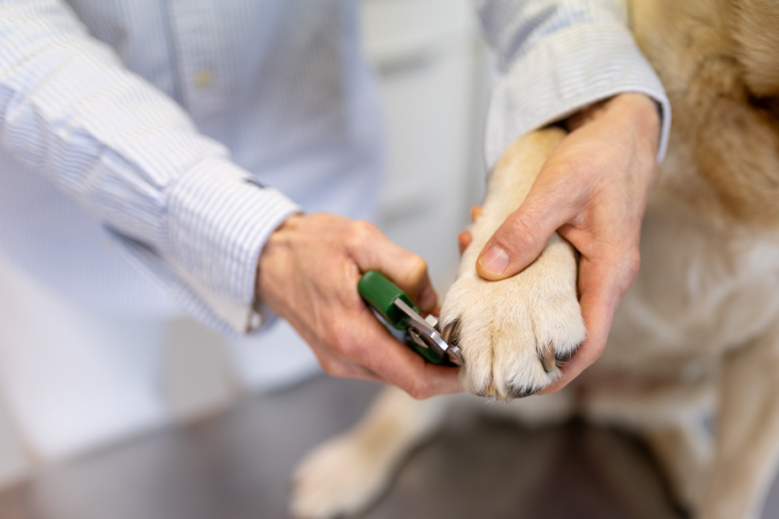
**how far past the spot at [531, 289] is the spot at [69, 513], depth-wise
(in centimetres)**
23.0 centimetres

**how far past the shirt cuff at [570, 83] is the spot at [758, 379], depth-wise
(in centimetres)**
10.3 centimetres

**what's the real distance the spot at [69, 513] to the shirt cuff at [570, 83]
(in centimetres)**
45.7 centimetres

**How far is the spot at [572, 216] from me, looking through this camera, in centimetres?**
41.9 centimetres

